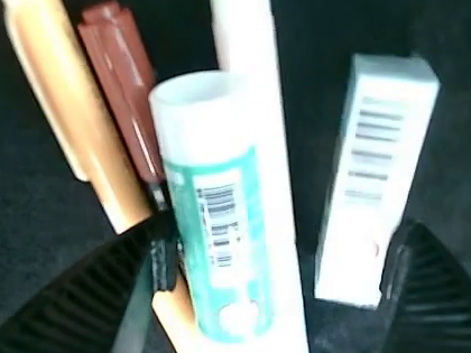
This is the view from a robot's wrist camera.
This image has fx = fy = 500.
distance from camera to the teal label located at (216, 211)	11.1 cm
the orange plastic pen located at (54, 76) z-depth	11.7 cm
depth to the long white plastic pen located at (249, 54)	11.0 cm
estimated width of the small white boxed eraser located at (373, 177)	1.7 cm
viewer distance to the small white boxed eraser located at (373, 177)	11.7 cm
